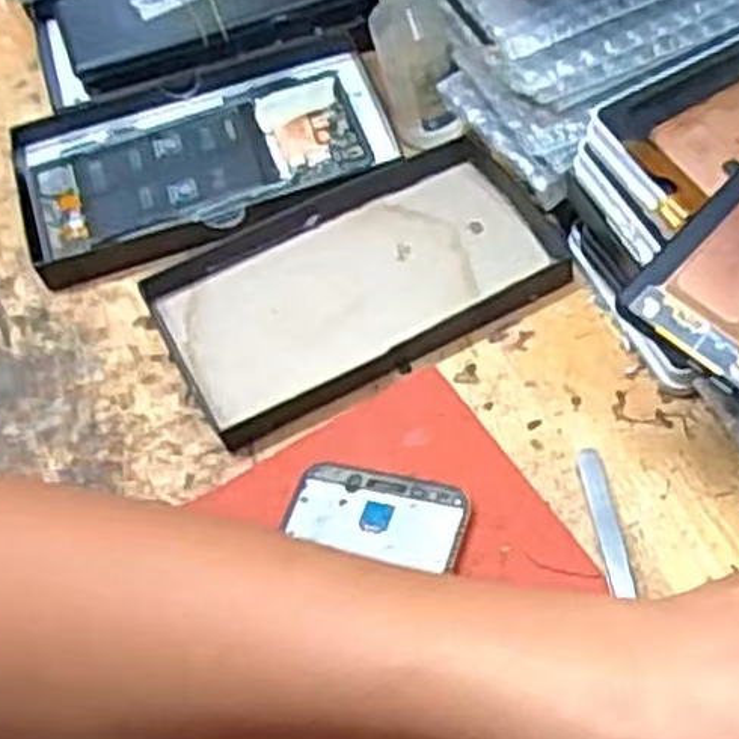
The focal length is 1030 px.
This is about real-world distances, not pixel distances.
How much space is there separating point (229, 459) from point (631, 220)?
19.2 centimetres

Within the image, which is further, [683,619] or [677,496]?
[677,496]

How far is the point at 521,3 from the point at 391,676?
293mm

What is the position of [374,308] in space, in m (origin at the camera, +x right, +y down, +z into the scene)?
(0.005, -0.026, 0.471)

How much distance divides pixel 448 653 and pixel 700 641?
69 millimetres

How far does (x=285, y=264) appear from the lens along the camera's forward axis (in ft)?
1.636

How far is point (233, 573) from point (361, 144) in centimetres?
28.4

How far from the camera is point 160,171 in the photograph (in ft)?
1.752

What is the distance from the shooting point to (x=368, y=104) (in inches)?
22.16

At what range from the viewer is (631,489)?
39.9 cm

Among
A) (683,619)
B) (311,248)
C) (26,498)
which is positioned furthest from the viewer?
(311,248)

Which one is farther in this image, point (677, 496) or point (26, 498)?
point (677, 496)

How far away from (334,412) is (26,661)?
0.179 metres

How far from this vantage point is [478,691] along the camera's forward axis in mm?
263

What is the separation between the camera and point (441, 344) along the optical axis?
0.454m

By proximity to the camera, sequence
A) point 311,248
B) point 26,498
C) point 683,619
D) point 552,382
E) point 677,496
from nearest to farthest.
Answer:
point 683,619, point 26,498, point 677,496, point 552,382, point 311,248

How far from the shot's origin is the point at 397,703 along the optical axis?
10.66 inches

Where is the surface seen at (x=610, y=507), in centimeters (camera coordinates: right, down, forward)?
(9.6, 5.5, 39.6)

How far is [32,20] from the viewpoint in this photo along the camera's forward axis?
622 mm

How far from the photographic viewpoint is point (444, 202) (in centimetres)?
50.2

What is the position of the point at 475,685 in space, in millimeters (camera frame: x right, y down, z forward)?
(28, 84, 263)
